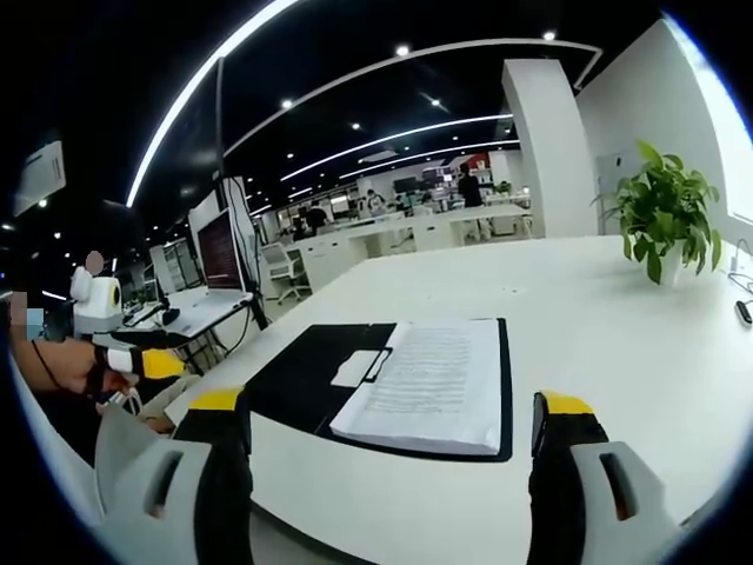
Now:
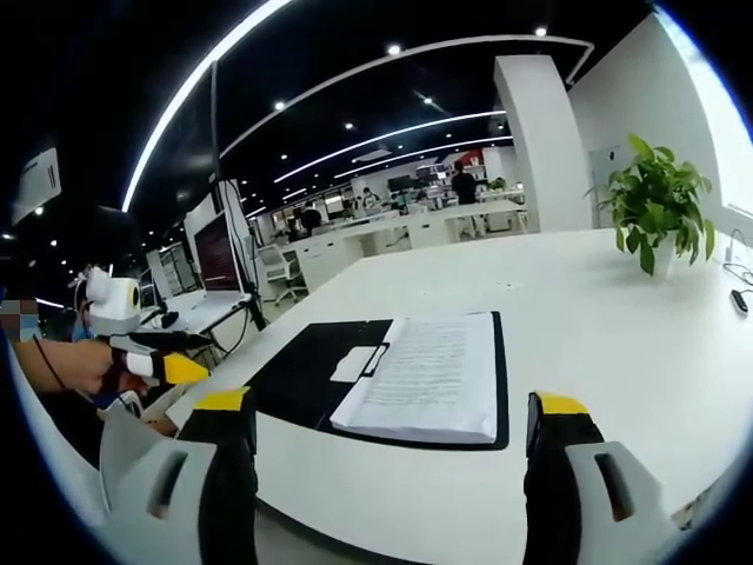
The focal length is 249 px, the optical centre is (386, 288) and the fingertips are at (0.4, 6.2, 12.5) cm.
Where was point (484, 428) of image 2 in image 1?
[488, 439]
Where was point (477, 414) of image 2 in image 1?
[481, 425]
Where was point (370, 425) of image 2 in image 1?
[371, 433]
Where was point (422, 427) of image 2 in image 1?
[425, 437]
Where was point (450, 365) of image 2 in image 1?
[454, 373]
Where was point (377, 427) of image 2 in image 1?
[378, 435]
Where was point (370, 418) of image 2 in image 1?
[371, 425]
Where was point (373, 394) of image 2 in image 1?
[375, 401]
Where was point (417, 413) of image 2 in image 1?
[419, 422]
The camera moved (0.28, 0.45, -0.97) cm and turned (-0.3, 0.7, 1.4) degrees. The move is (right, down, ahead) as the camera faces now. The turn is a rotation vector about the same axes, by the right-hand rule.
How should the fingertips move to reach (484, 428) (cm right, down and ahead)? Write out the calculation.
Same point in image 1: (488, 439)
Lens distortion: too large to triangulate
Depth by eye: about 22.9 cm
Right of the camera: about 10.8 cm
Down from the camera: about 15.5 cm
From the fingertips = (right, down, depth) - fingertips = (10.8, 15.5, 22.9) - (0.4, 6.2, 12.5) = (10.4, 9.3, 10.4) cm
If I closed now, would that point be between the fingertips? no
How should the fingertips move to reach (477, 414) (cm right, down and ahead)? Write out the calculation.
Same point in image 1: (481, 425)
Lens distortion: too large to triangulate
Depth by eye: about 25.1 cm
Right of the camera: about 10.5 cm
Down from the camera: about 14.8 cm
From the fingertips = (right, down, depth) - fingertips = (10.5, 14.8, 25.1) - (0.4, 6.2, 12.5) = (10.1, 8.6, 12.6) cm
If I closed now, would that point be between the fingertips? no
